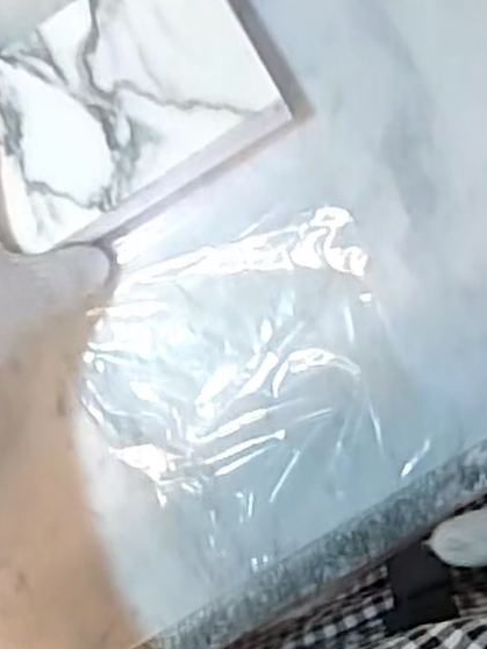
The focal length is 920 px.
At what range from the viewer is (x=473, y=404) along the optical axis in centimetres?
41.0

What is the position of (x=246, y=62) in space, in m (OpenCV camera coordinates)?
(0.002, -0.103, 0.379)

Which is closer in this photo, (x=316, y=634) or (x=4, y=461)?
(x=4, y=461)

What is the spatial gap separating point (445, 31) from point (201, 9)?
0.11 meters

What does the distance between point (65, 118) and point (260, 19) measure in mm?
99

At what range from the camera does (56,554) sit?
43.0cm

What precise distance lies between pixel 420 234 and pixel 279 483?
0.13 metres

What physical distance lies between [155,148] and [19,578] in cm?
21.1

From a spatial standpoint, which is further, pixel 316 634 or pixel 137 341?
pixel 316 634

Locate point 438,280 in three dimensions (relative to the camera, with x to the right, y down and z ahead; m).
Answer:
(0.087, -0.019, 0.409)

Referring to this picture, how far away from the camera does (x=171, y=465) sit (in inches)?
16.69

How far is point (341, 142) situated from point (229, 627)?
23.3cm

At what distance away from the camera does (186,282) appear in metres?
0.42

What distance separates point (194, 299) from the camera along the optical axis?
42.2cm

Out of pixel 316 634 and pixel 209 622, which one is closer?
pixel 209 622

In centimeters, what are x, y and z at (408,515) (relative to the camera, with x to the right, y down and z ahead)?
(7.8, 9.0, 42.3)

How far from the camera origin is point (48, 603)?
1.413 ft

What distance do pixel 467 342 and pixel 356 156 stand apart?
0.314 feet

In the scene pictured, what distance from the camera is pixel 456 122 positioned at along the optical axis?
1.339ft

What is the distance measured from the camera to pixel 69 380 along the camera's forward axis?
428 millimetres

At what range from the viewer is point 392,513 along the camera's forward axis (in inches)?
16.60
